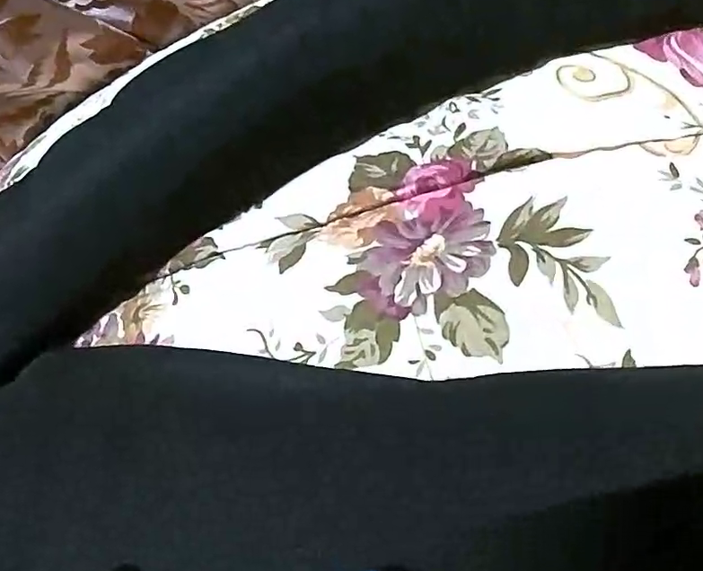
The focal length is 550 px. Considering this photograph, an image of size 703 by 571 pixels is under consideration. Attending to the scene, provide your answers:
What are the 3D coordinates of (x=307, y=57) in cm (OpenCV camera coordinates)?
(-1.3, -8.6, 19.5)

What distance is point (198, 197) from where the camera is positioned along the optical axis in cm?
20.5

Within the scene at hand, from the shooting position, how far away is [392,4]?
193mm

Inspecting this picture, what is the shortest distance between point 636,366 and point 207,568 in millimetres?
118

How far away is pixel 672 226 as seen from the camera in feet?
0.46

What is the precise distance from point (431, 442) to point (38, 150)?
39.4 centimetres

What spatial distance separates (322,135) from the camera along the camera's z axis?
0.678 ft

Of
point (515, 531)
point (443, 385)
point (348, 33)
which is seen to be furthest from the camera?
point (348, 33)

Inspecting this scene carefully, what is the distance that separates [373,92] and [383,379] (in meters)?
0.12

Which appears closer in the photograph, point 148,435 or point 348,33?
point 148,435

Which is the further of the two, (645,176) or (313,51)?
(313,51)

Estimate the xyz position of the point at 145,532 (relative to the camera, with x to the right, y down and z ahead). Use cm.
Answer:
(-5.7, 6.7, 13.4)

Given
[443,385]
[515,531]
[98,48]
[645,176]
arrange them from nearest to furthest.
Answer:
[515,531] < [443,385] < [645,176] < [98,48]

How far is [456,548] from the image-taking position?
0.11 metres

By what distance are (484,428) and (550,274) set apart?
49mm

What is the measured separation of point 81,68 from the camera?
16.09 inches

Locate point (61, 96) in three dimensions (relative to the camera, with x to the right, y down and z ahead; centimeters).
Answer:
(-24.0, -18.3, 42.3)

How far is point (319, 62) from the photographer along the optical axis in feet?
0.64

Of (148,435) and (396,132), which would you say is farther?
(396,132)

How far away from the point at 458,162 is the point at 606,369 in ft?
0.30

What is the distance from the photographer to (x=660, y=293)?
0.427 ft

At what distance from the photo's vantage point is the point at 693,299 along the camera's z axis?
0.413 ft

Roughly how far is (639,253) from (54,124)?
0.45m
